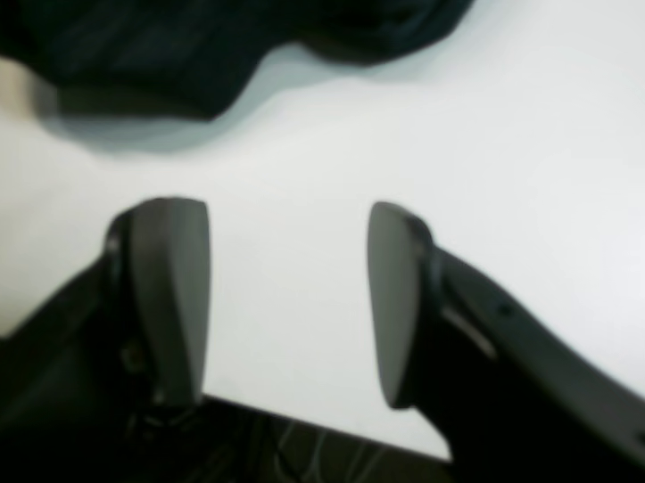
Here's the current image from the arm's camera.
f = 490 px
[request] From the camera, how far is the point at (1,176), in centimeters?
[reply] 19.7
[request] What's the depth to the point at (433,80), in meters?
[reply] 0.208
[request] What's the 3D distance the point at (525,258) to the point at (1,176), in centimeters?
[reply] 21.3
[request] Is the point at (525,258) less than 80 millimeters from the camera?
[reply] no
